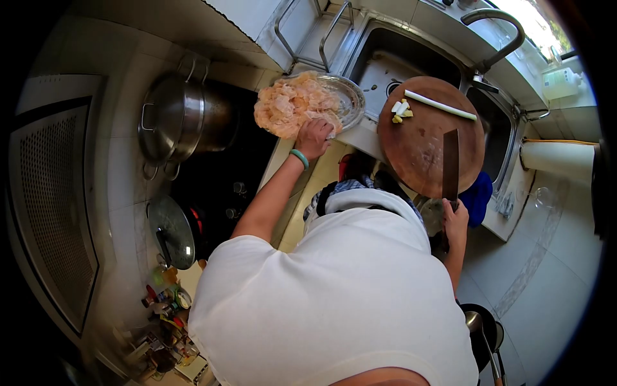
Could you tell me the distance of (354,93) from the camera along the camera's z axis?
1.750ft

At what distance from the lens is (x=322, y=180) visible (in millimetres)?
1489

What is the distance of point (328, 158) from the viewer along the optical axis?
4.684 feet

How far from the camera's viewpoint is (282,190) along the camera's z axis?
472 millimetres

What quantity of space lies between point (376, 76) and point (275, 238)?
1.29m

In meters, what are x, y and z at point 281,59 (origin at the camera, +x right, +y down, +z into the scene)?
(-0.076, -0.409, 0.517)

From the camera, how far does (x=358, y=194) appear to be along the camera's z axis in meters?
0.42

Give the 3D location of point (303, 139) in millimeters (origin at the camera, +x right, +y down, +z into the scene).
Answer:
(-6, -134, 513)

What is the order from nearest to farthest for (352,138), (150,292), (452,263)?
(452,263) < (352,138) < (150,292)

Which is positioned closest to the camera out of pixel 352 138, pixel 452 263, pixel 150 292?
pixel 452 263

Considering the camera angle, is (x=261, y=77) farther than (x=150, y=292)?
No

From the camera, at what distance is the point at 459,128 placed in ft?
1.46

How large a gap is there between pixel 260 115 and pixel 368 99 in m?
0.45

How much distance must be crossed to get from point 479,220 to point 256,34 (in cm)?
88.7

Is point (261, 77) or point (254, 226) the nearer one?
point (254, 226)

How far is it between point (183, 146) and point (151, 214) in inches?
18.55

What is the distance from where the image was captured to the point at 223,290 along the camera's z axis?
6.44 inches

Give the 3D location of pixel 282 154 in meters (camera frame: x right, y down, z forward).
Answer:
(-0.076, -0.119, 0.640)

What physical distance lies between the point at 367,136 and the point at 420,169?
0.19 m

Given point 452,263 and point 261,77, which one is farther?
point 261,77

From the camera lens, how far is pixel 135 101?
0.48 meters

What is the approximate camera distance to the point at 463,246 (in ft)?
1.06

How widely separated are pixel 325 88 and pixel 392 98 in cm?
20.6
